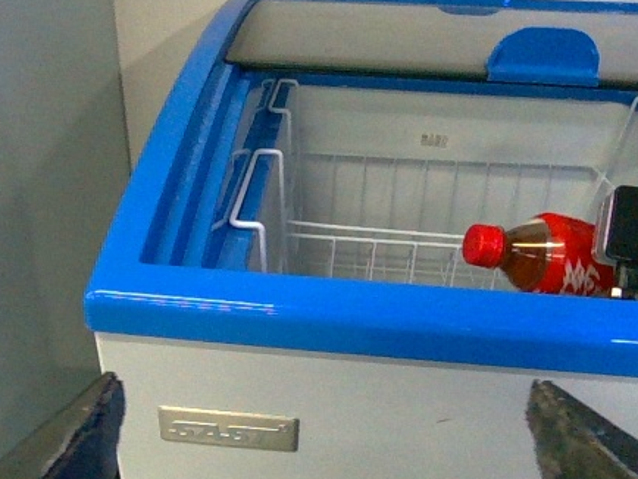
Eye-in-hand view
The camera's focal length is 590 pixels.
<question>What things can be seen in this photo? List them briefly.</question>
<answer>Chest freezer, wire basket, cola bottle, gripper fingers</answer>
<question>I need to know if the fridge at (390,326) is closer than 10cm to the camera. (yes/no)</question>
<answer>No.</answer>
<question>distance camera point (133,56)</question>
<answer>81.8cm.</answer>
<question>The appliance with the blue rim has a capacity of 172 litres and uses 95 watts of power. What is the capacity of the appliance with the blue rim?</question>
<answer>172 litres</answer>
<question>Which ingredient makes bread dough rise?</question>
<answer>Yeast</answer>
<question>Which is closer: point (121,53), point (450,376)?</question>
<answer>Point (450,376).</answer>
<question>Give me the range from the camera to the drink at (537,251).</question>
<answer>38.7cm.</answer>
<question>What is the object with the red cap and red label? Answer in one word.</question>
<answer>Bottle</answer>
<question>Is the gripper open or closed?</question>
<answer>It is open</answer>
